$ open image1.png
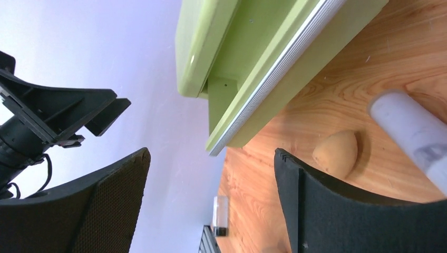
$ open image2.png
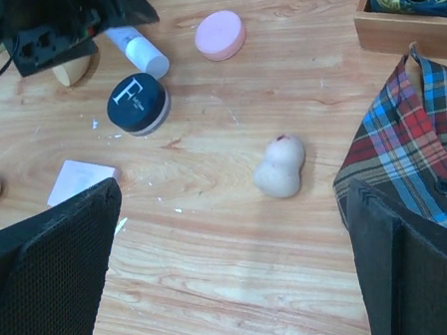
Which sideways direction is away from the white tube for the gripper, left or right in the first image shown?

Left.

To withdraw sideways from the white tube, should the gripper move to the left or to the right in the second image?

Right.

